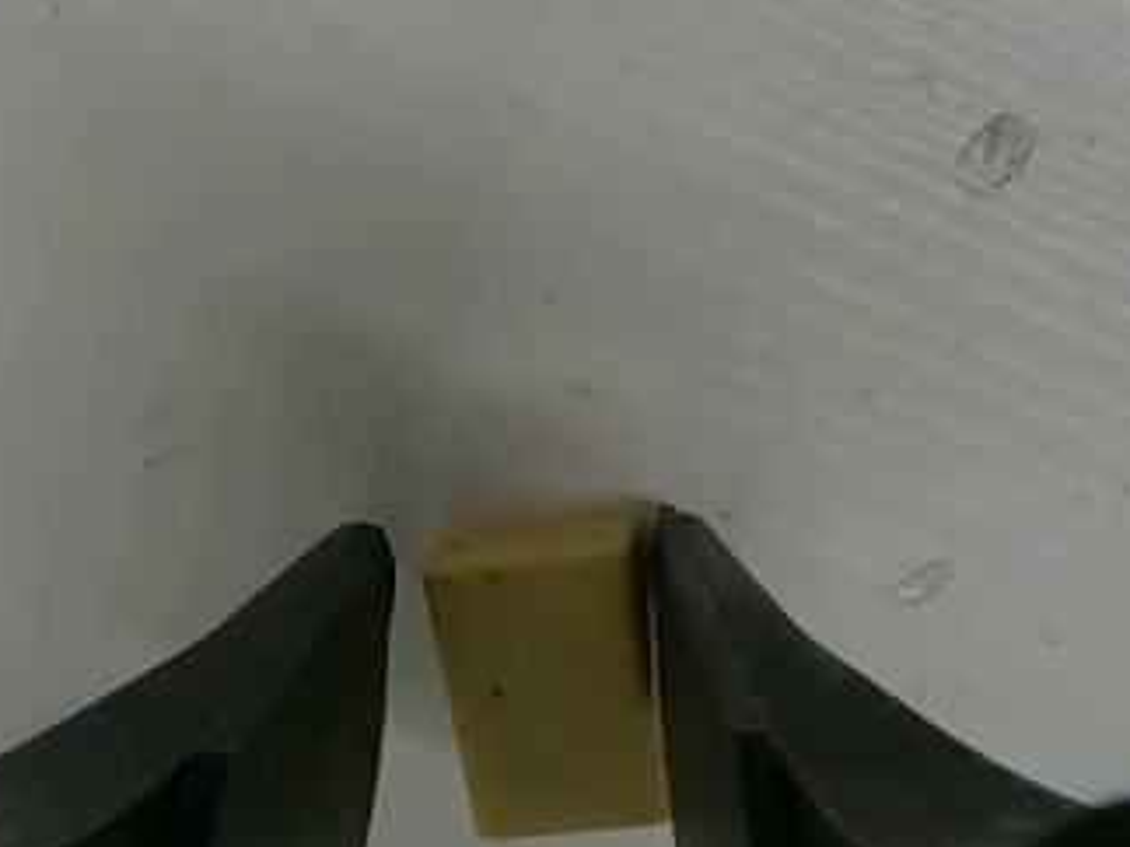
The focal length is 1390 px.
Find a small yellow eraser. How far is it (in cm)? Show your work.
Pixel: (537, 603)
Opposite edges: (528, 521), (561, 831)
Apparent size = √((561 − 528)² + (831 − 521)²) = 312 px
True size ≈ 3.4 cm
Depth = focal length × true size ÷ apparent size = 1390 × 3.4 ÷ 312 = 15.1 cm
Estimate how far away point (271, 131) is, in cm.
14.4
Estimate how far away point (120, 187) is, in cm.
14.7
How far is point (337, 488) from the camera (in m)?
0.154
